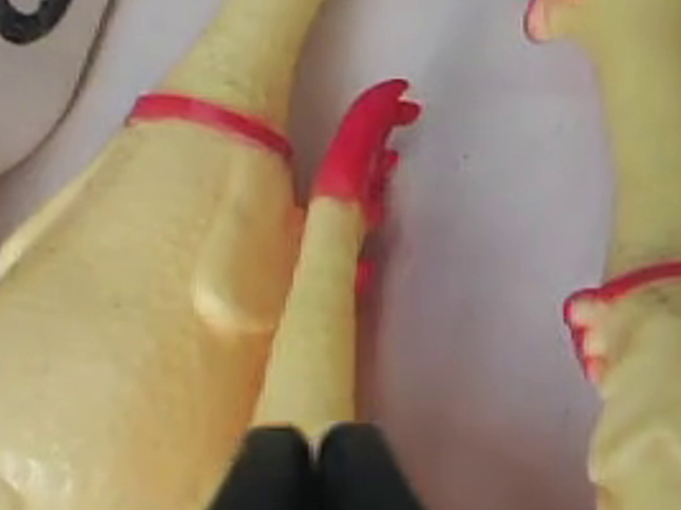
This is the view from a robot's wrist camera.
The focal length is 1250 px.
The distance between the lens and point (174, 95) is 0.321 m.
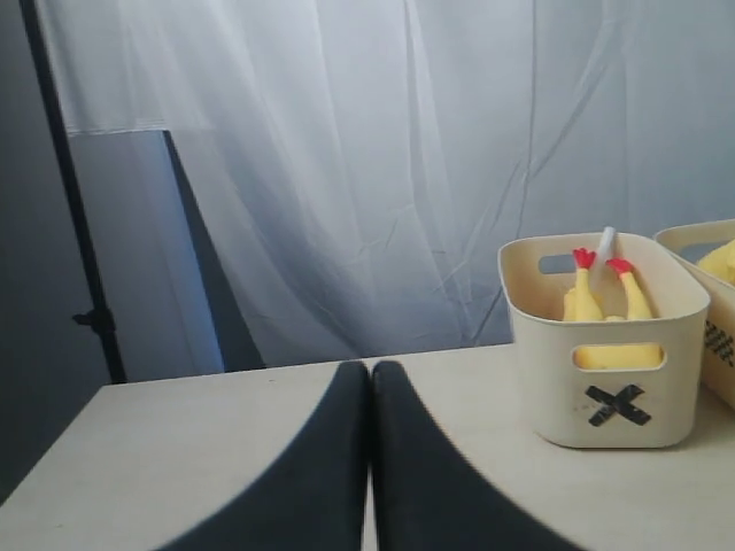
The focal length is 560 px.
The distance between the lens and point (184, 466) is 0.605 m.
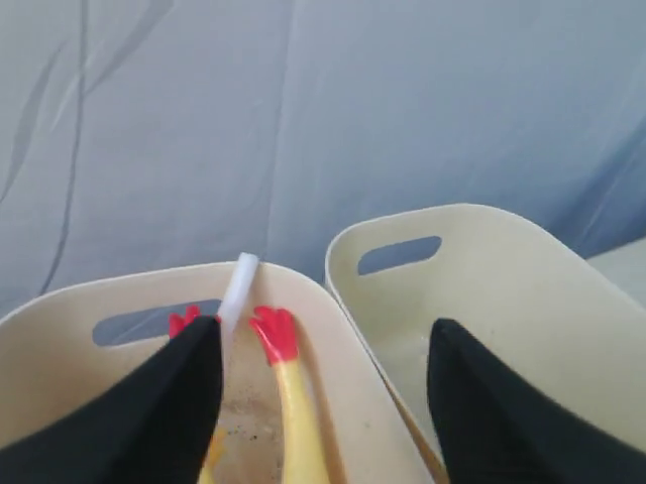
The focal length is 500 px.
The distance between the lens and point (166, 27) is 0.323 m.
